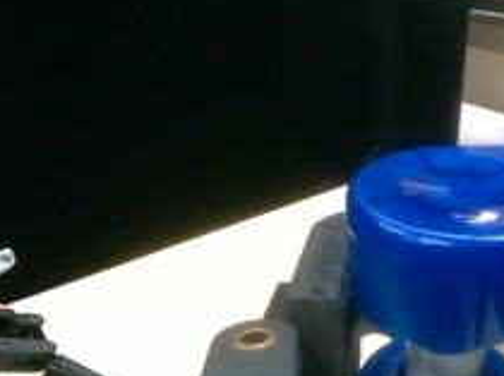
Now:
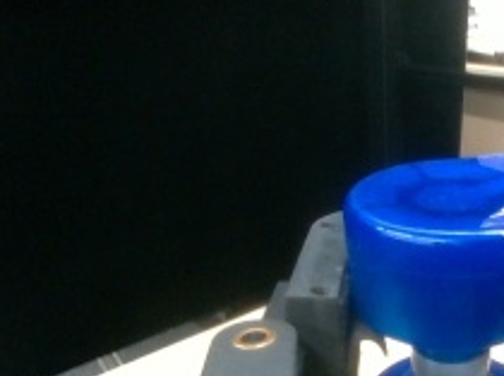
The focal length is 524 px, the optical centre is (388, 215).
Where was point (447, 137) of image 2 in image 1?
[450, 64]
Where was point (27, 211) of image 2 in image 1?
[16, 128]
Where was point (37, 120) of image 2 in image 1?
[22, 30]
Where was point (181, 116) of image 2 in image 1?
[174, 32]
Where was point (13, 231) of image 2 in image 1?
[2, 148]
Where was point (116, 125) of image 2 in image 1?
[106, 40]
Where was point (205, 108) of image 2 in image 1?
[199, 26]
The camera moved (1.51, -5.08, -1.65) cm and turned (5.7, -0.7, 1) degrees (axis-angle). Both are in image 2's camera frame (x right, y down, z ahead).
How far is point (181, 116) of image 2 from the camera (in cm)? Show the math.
In image 1: (174, 32)
Lens distortion: small
Corrected for the turn = (174, 32) rotated by (-5.7, 0.7, -1) degrees = (185, 93)
Shift in y = 93 − 116 = -23 px
Pixels from centre = 93 − 215 = -122 px
Depth = (focal length × move down − pixels from centre × move ahead) / shift = (524 × (-5.08) − (-122) × (-1.65)) / (-23) = (-2661.92 − 201.3) / (-23) = -2863.22 / (-23) = 124.5 cm
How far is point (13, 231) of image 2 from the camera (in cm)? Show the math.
In image 1: (2, 148)
Lens distortion: small
Corrected for the turn = (2, 148) rotated by (-5.7, 0.7, -1) degrees = (14, 207)
Shift in y = 207 − 231 = -24 px
Pixels from centre = 207 − 215 = -8 px
Depth = (focal length × move down − pixels from centre × move ahead) / shift = (524 × (-5.08) − (-8) × (-1.65)) / (-24) = (-2661.92 − 13.2) / (-24) = -2675.12 / (-24) = 111.5 cm
